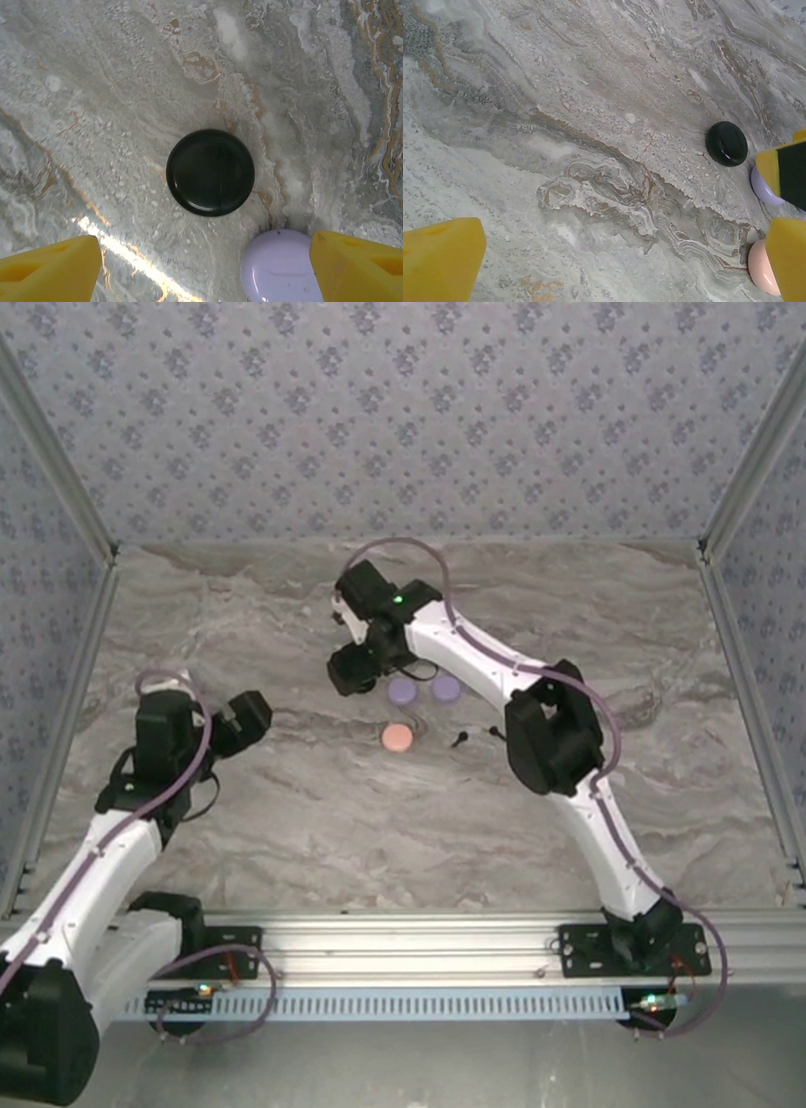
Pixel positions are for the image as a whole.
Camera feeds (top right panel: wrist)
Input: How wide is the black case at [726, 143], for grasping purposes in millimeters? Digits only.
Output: 48
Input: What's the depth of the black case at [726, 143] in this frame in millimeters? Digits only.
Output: 293
